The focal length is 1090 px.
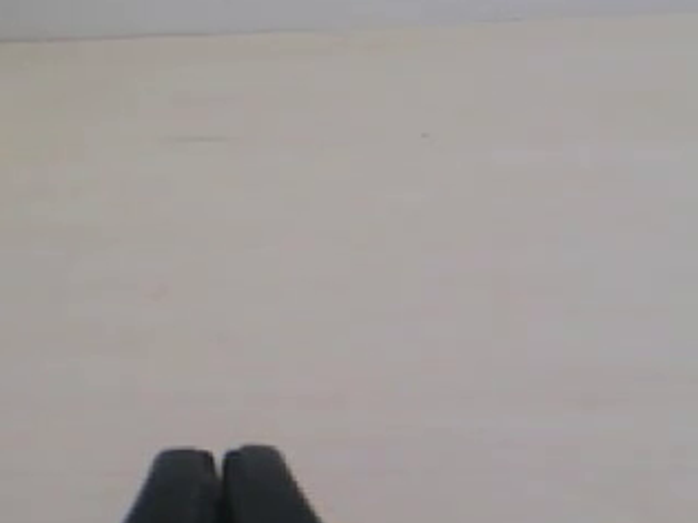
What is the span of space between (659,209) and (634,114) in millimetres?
92

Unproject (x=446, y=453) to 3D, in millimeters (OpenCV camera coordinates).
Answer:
(33, 66, 386)

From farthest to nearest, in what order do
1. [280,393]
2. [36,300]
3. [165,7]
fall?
[165,7]
[36,300]
[280,393]

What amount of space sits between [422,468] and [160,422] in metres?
0.09

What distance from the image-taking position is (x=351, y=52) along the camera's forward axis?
657 mm

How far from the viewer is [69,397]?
0.40 metres

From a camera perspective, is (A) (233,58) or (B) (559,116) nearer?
(B) (559,116)

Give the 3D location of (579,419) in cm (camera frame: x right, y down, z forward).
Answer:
(7.9, 5.5, 40.1)

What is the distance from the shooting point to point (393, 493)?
1.213 feet

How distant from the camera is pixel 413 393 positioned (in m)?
0.41

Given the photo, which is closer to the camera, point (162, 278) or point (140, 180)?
point (162, 278)

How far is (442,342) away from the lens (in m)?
0.43

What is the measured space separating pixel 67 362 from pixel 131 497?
7.8cm

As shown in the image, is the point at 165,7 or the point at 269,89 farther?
the point at 165,7

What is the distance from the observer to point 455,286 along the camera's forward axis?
18.30 inches

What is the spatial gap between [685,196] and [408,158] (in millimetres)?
127

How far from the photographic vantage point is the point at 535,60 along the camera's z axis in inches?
25.45

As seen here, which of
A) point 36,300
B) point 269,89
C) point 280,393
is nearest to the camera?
point 280,393

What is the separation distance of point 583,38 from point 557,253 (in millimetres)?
229

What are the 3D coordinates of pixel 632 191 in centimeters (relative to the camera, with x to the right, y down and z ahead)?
(12.9, -3.3, 52.8)

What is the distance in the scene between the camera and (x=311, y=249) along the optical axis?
486mm

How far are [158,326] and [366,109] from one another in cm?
21.0

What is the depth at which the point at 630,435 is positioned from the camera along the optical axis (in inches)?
15.56
